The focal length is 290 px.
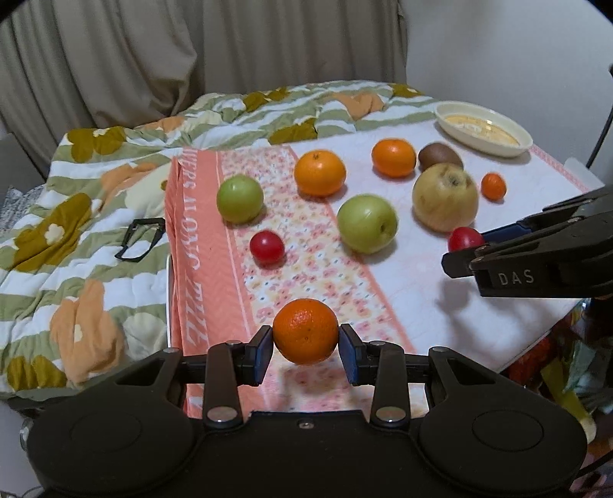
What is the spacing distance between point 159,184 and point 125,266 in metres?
0.248

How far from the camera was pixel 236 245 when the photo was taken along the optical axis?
0.937 feet

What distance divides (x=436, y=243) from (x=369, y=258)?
74 millimetres

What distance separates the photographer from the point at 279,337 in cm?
14.4

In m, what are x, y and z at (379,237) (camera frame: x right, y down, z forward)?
(0.062, -0.026, 0.240)

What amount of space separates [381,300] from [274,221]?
14.3 centimetres

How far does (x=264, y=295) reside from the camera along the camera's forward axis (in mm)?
245

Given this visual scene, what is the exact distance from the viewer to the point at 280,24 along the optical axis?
3.369 feet

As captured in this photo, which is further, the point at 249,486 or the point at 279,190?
the point at 279,190

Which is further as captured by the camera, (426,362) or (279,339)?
(279,339)

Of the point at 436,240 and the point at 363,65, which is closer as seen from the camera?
the point at 436,240

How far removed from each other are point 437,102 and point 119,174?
1202mm

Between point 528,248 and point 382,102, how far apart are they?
1.085 meters

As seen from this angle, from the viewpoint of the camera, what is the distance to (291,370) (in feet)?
0.659

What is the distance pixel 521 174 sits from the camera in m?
0.344

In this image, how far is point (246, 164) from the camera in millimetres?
388

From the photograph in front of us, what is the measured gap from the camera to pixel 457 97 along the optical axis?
1021 mm

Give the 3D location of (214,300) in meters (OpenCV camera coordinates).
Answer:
(-0.082, 0.029, 0.244)

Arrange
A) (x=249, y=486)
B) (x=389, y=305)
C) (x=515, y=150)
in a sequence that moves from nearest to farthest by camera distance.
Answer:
(x=249, y=486)
(x=389, y=305)
(x=515, y=150)

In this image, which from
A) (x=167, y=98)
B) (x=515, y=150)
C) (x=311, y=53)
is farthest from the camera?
(x=311, y=53)

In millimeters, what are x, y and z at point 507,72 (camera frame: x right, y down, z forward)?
(760, -740, 689)

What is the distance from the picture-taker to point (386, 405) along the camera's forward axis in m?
0.066

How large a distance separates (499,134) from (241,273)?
53.5 cm
